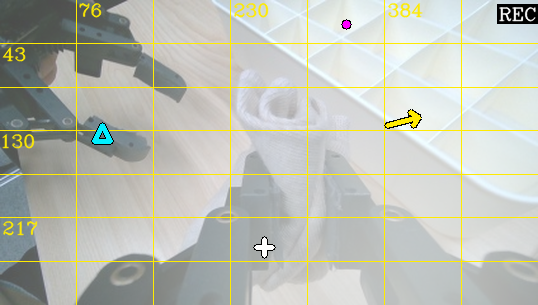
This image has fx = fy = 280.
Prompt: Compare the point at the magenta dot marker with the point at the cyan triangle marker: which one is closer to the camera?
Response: The point at the cyan triangle marker.

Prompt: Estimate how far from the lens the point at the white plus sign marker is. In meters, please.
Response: 0.07m.

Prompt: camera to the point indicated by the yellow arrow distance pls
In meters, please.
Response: 0.22m.

